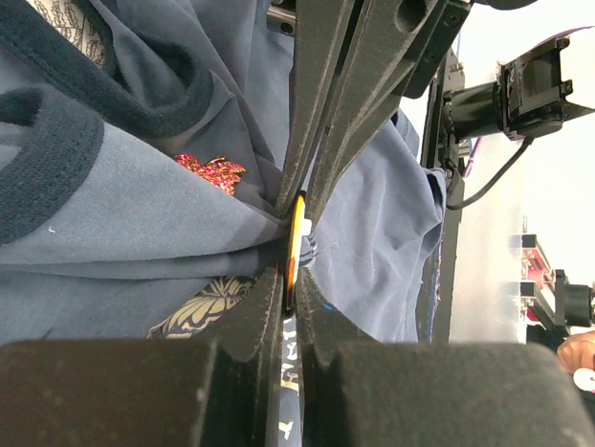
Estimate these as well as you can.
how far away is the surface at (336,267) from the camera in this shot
283 mm.

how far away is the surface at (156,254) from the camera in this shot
123 mm.

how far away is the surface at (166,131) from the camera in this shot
162 mm.

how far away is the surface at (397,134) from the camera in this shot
292 mm.

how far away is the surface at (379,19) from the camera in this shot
112 mm.

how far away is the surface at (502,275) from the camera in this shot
669 mm.

